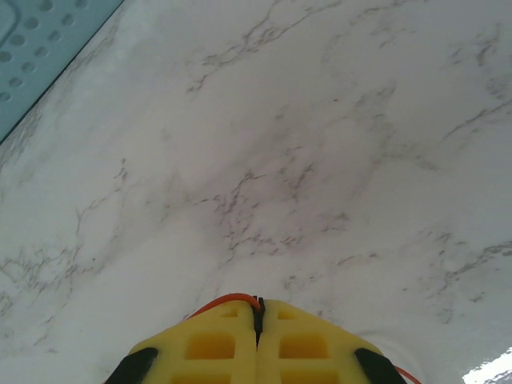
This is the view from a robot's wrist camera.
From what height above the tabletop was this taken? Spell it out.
sixteen centimetres
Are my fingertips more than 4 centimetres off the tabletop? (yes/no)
yes
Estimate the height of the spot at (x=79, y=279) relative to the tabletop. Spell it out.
zero centimetres
